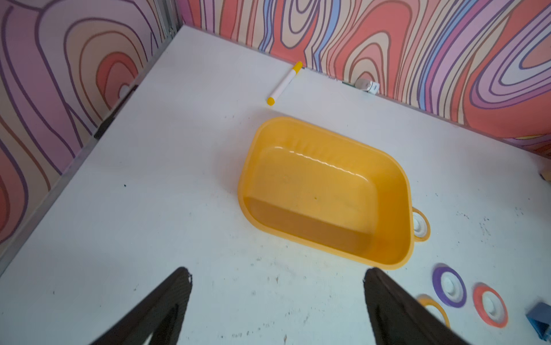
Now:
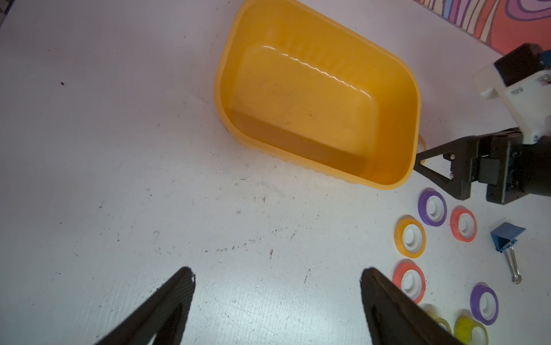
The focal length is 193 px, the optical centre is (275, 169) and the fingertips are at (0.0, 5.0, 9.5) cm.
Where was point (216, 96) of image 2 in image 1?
[238, 188]
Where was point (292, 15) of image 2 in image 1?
[295, 128]
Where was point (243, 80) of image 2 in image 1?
[258, 173]
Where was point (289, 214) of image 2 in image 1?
[302, 295]
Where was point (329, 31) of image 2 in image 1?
[325, 136]
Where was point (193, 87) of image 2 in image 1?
[220, 181]
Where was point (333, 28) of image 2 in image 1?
[327, 134]
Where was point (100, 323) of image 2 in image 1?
out of view
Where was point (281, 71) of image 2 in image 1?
[289, 164]
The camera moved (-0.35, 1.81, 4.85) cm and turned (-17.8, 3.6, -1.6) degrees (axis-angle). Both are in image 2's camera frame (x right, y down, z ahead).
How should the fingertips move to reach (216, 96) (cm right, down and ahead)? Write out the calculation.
Same point in image 1: (238, 188)
Lens distortion: small, but non-square pixels can throw off triangulation
Depth: about 18.2 cm
Right of the camera: about -5.6 cm
Down from the camera: about -6.4 cm
From the fingertips = (right, down, depth) - fingertips = (-5.6, -6.4, 18.2) - (0.0, 5.0, 9.5) = (-5.6, -11.4, 8.7) cm
Between the fingers? no
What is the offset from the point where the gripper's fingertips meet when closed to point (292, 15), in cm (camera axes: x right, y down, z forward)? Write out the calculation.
Same point in image 1: (295, 128)
Lens distortion: small, but non-square pixels can throw off triangulation
Depth: about 23.4 cm
Right of the camera: about 2.0 cm
Down from the camera: about -17.5 cm
From the fingertips = (right, down, depth) - fingertips = (2.0, -17.5, 23.4) - (0.0, 5.0, 9.5) = (2.0, -22.5, 13.9) cm
Between the fingers? no
